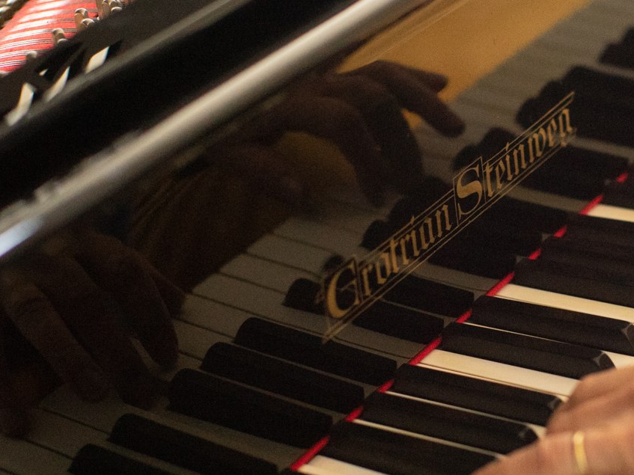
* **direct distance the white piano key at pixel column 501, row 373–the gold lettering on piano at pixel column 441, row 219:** 8.5 centimetres
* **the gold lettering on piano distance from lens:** 80.8 centimetres
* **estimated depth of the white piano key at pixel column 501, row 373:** 80.9 centimetres
